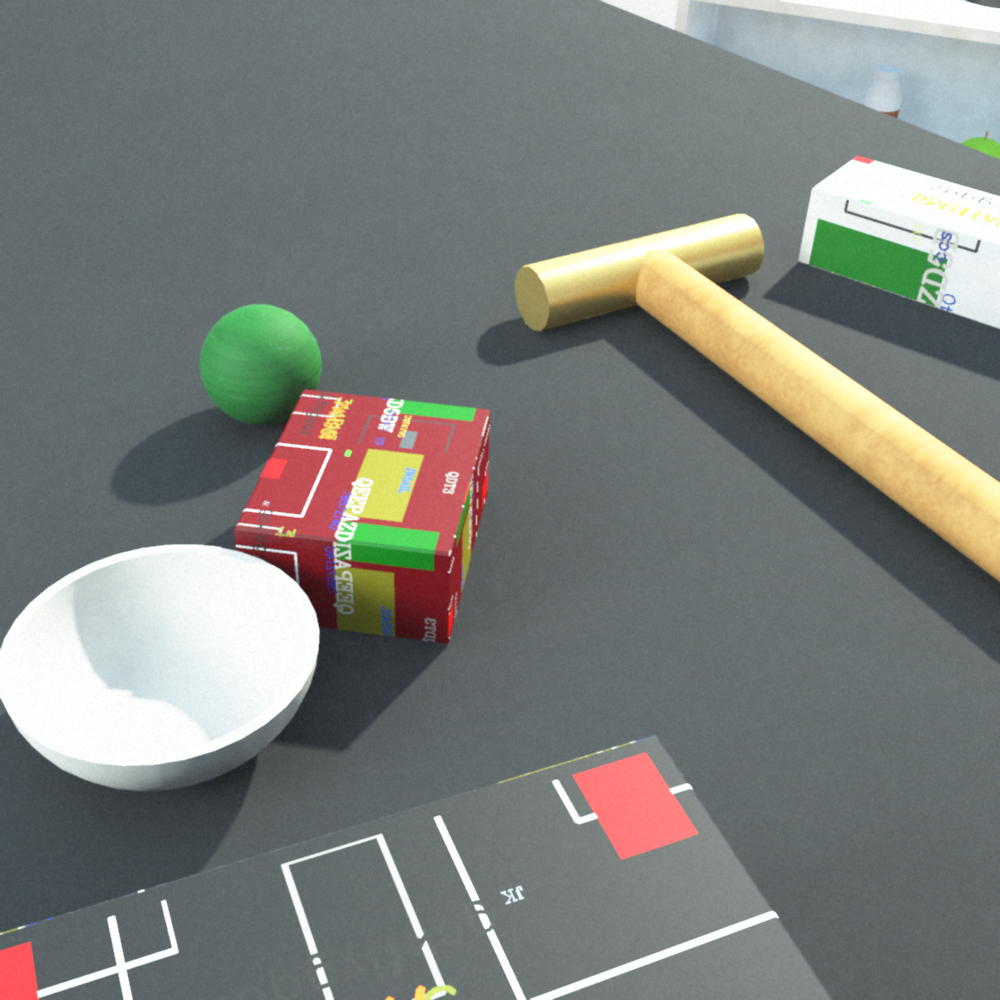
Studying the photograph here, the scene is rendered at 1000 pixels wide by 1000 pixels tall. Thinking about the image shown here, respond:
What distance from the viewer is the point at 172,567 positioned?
0.368 m

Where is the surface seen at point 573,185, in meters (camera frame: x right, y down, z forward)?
(0.037, -0.157, 0.644)

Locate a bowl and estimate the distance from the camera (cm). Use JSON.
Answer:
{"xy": [160, 665], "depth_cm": 36.5}

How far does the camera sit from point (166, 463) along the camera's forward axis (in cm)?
44.8

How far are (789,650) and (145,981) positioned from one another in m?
0.221

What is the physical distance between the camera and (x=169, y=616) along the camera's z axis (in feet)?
1.216

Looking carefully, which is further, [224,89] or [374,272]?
[224,89]

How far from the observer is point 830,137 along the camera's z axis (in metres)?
0.706

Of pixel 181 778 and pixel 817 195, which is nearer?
pixel 181 778

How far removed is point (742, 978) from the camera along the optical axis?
230 millimetres

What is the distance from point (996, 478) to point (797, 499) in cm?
7.6

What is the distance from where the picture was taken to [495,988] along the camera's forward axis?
227 mm

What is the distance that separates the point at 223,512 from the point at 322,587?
0.229 ft

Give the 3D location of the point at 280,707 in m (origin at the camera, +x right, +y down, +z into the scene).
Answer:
(-0.055, 0.052, 0.320)

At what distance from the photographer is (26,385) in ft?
1.588

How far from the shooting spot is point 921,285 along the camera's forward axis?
555 mm

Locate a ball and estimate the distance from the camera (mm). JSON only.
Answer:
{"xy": [259, 363], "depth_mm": 440}

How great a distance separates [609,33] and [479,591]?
1.804ft

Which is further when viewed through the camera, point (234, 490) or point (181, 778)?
point (234, 490)
